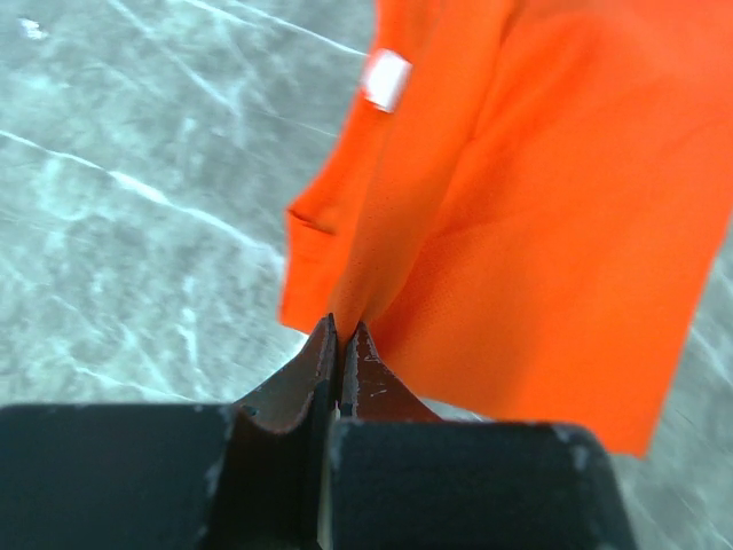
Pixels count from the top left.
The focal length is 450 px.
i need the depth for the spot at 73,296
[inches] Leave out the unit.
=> 8.5
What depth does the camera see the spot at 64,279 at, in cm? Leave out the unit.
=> 21.7
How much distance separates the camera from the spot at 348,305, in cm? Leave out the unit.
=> 14.7
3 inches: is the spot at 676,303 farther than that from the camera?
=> yes
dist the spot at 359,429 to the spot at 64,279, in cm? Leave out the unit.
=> 23.6
